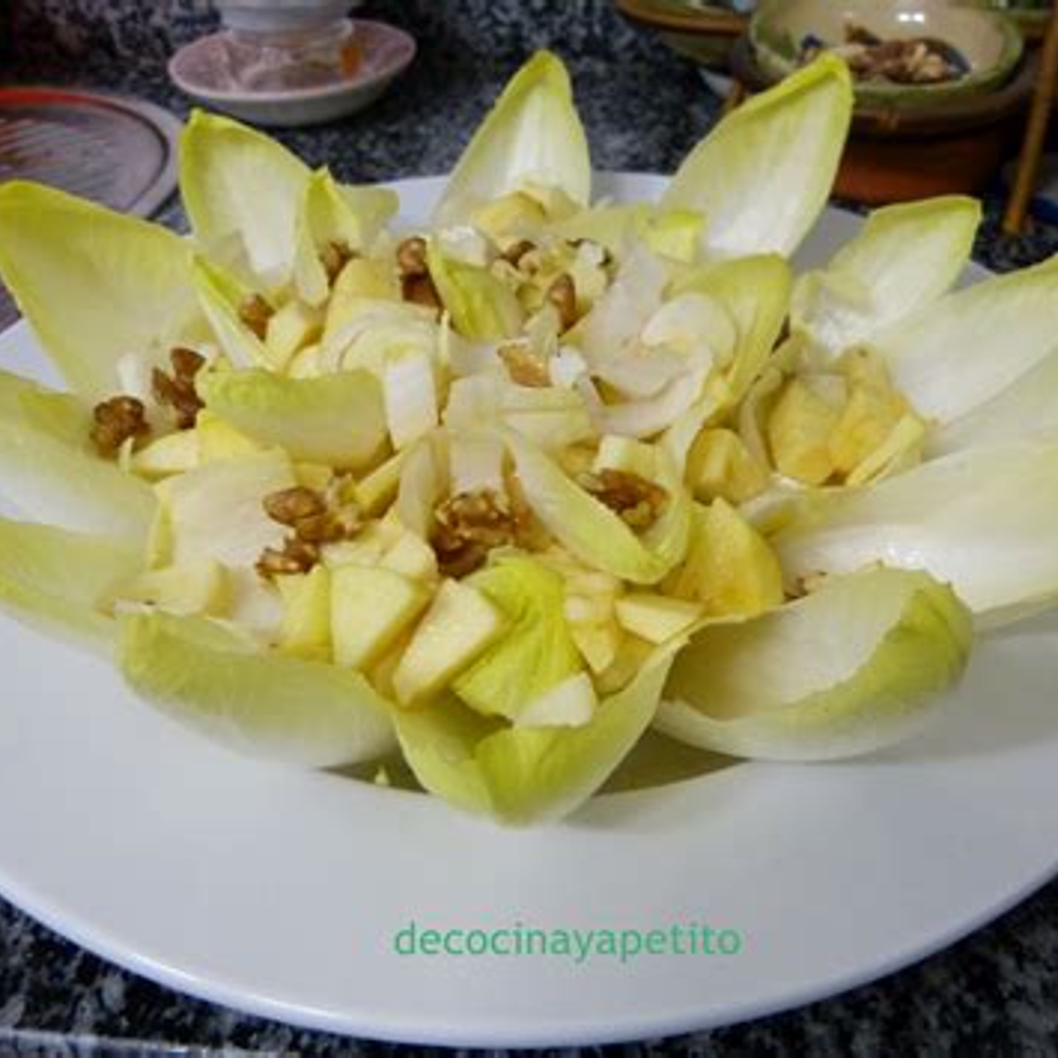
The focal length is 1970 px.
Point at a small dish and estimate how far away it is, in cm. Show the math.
Location: (305, 99)
Opposite edges: (177, 84), (412, 61)
Size in the image = √((412 - 177)² + (84 - 61)²) = 236 px
Physical size ≈ 9.7 cm
Depth = focal length × physical size / size in the image = 1970 × 9.7 / 236 = 81.0 cm
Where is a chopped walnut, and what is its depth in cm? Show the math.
Location: (305, 529)
Opposite edges: (257, 567), (353, 508)
Size in the image = √((353 - 257)² + (567 - 508)²) = 113 px
Physical size ≈ 2.6 cm
Depth = focal length × physical size / size in the image = 1970 × 2.6 / 113 = 45.3 cm
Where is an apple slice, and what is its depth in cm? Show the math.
Location: (445, 642)
Opposite edges: (400, 701), (481, 594)
Size in the image = √((481 - 400)² + (701 - 594)²) = 134 px
Physical size ≈ 2.9 cm
Depth = focal length × physical size / size in the image = 1970 × 2.9 / 134 = 42.6 cm
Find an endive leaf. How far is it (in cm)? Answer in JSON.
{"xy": [1017, 520], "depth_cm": 44.6}
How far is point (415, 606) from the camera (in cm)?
42.3
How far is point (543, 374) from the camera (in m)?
0.48
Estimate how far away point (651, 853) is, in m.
0.40
